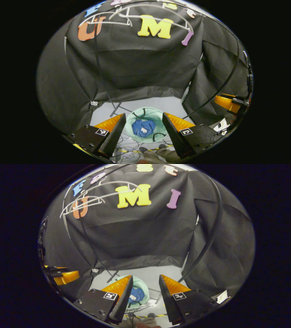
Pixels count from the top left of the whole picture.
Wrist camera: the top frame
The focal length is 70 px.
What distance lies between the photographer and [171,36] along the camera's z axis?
1.814 ft

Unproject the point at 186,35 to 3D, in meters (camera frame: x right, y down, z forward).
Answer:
(0.442, -0.595, 0.520)

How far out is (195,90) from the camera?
1.066 m

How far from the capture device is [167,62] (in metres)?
0.809

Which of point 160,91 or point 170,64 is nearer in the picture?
point 170,64

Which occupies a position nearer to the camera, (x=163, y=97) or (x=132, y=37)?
(x=132, y=37)

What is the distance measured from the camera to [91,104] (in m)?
0.934

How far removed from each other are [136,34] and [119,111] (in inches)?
48.63

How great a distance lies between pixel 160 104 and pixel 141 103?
1.233ft

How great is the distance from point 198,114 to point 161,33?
1.328m

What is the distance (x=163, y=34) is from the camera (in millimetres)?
524

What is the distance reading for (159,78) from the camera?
1036 millimetres

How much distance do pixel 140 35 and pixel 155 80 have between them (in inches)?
28.66

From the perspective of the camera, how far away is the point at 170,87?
1.265 m

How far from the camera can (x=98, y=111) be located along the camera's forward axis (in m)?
0.981

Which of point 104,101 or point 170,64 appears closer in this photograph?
point 170,64

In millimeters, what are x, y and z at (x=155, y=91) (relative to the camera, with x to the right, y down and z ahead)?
(196, 170, 1347)
